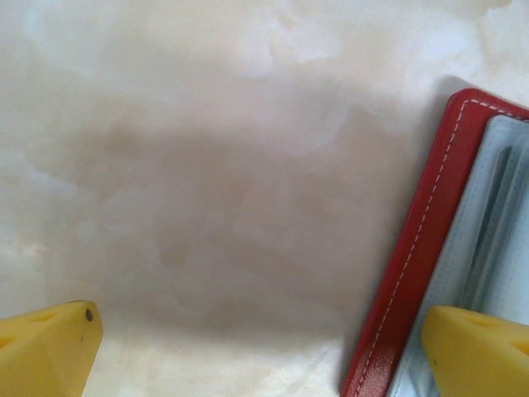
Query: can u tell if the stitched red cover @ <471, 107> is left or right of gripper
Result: For the stitched red cover @ <471, 107>, it's right.
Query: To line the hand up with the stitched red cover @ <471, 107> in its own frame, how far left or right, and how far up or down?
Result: Move the gripper 5.9 cm right and 5.6 cm up.
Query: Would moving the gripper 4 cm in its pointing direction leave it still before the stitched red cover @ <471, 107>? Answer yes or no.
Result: No
